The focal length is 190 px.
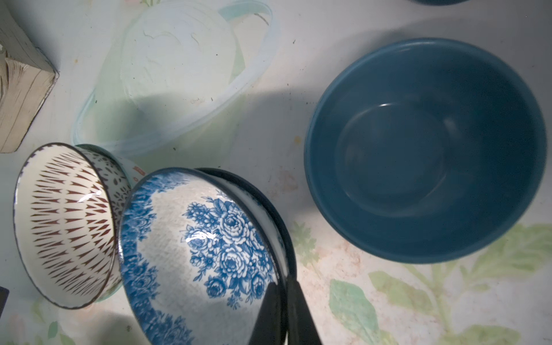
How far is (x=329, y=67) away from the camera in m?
0.16

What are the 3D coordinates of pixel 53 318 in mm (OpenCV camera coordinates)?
(-295, 174, 255)

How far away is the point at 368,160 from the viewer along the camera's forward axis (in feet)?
0.49

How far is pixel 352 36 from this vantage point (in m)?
0.16

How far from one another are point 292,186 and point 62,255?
207mm

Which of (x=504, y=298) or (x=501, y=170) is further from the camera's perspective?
(x=504, y=298)

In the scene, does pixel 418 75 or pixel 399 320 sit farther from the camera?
pixel 399 320

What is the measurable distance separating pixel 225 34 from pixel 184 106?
0.258 ft

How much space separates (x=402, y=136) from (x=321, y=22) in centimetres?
11.2

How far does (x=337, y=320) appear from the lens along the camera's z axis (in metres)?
0.16

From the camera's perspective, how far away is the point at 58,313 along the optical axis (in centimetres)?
25.2

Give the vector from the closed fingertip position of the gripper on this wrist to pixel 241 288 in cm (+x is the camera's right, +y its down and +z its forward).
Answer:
(-2.5, 2.0, 3.7)

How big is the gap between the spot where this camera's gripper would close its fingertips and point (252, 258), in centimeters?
4.3

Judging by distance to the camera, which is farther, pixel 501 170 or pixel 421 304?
pixel 421 304

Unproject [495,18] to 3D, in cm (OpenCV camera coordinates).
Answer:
(15.1, -10.2, 13.4)

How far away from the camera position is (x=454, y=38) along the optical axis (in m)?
0.14

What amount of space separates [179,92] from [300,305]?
0.21 meters

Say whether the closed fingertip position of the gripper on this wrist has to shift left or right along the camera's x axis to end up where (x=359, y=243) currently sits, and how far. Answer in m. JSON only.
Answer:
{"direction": "right", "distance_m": 0.050}

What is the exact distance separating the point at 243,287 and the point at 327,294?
2.99 inches

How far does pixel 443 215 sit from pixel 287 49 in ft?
0.56

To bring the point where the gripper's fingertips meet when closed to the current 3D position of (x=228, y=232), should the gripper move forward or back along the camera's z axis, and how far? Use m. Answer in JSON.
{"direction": "forward", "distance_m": 0.045}

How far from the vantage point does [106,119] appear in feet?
0.77

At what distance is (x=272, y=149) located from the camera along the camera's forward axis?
0.18 metres

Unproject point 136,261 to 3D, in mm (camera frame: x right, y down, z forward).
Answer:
(-93, 52, 128)

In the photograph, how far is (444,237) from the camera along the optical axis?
0.382ft
